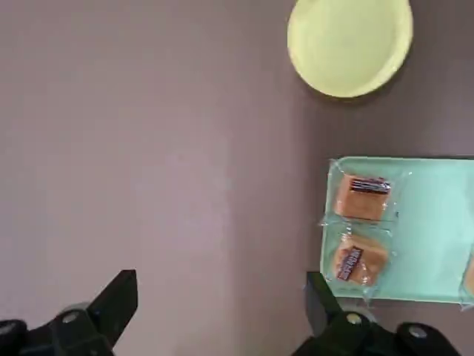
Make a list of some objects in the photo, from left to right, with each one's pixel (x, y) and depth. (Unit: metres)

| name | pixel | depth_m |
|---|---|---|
| yellow plate | [341, 48] | 0.457 |
| wrapped brown snack cake | [359, 259] | 0.479 |
| wrapped brown snack cake | [360, 197] | 0.459 |
| light green tray | [434, 236] | 0.509 |

